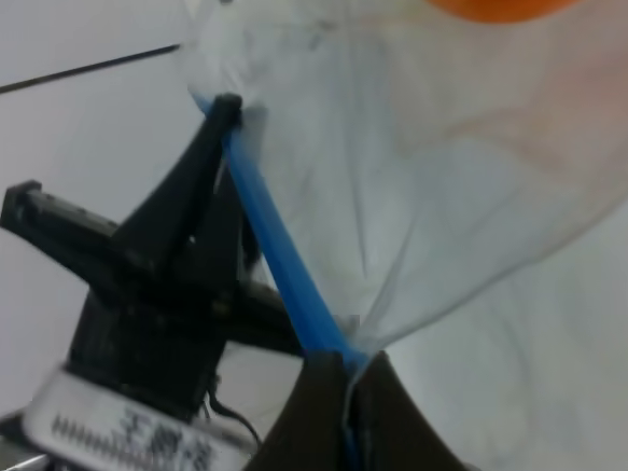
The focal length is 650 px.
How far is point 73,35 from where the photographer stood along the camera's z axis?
63.2 cm

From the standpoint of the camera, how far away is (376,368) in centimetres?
10.7

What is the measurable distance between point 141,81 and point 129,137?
5.8cm

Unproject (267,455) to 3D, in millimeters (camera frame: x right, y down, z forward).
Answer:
(-6, 28, 84)

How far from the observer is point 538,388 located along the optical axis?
29.9 centimetres

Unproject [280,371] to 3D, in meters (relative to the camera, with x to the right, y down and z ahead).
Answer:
(-0.056, 0.227, 1.086)

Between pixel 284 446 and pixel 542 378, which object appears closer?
pixel 284 446

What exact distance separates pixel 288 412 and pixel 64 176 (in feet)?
2.09

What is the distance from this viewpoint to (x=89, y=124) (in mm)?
661

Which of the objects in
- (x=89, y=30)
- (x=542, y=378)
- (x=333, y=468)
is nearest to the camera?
(x=333, y=468)

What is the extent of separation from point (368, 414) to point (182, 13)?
2.042 feet

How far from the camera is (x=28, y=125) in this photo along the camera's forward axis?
648mm

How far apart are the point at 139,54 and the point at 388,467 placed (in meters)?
0.64

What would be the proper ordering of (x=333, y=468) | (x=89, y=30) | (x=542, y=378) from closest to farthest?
(x=333, y=468)
(x=542, y=378)
(x=89, y=30)

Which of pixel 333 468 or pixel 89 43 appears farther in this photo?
pixel 89 43

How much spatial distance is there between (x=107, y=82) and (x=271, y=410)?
25.92 inches

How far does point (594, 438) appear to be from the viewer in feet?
0.89

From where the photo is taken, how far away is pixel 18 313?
0.70 metres

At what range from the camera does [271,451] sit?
0.08 metres

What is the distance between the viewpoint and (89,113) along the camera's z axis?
25.88 inches

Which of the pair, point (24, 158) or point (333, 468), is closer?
point (333, 468)

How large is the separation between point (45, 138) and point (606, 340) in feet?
1.88

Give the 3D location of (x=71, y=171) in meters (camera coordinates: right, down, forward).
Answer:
(-0.248, -0.065, 0.672)
